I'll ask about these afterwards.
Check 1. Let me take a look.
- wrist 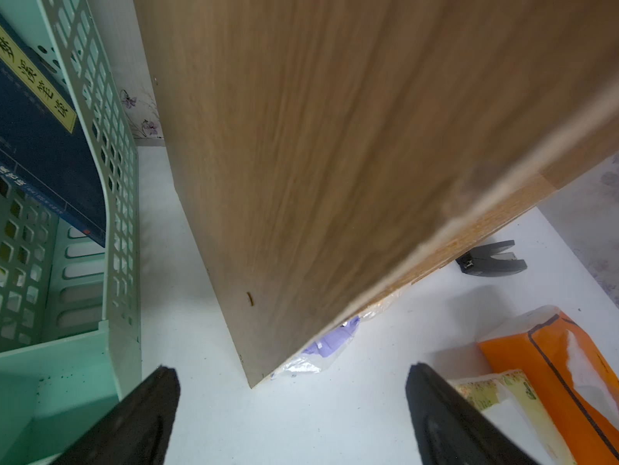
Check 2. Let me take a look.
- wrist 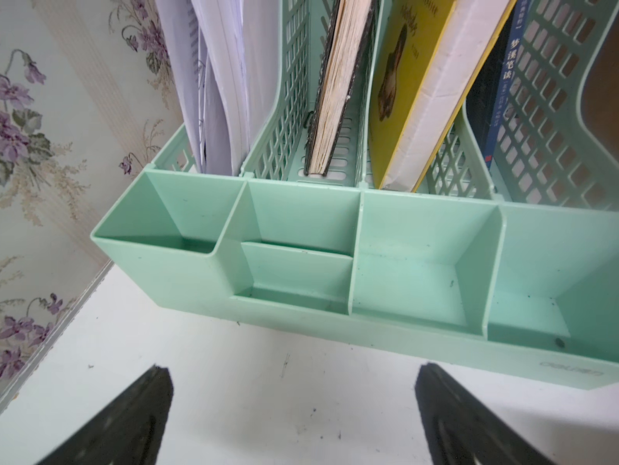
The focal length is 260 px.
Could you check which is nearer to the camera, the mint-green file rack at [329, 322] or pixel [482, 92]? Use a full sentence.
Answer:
Of the mint-green file rack at [329, 322] and pixel [482, 92], the shallower in depth is the mint-green file rack at [329, 322].
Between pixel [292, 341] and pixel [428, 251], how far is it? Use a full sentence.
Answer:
A straight line from pixel [428, 251] to pixel [292, 341] would be 12.2 cm long.
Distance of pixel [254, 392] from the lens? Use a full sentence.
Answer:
The camera sees pixel [254, 392] at a depth of 18.2 cm.
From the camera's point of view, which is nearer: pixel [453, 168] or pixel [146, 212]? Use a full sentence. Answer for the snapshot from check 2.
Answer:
Of pixel [453, 168] and pixel [146, 212], the shallower in depth is pixel [146, 212].
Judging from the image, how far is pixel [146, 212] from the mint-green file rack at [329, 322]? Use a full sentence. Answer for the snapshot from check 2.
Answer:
The straight-line distance between pixel [146, 212] and the mint-green file rack at [329, 322] is 15.9 cm.
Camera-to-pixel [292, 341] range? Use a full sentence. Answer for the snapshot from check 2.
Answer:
Pixel [292, 341] has a depth from the camera of 20.1 cm.
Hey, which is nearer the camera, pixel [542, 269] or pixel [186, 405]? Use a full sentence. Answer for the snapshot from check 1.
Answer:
Between pixel [542, 269] and pixel [186, 405], the one that comes first in depth is pixel [186, 405].
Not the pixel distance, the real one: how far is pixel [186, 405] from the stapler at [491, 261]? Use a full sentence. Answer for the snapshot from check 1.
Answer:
The segment joining pixel [186, 405] and the stapler at [491, 261] has a length of 44.6 cm.
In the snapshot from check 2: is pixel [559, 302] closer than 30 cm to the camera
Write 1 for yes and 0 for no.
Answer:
1
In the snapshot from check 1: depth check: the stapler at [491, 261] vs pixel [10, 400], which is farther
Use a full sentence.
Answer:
Comparing how far the stapler at [491, 261] and pixel [10, 400] are from the camera, the farther is the stapler at [491, 261].
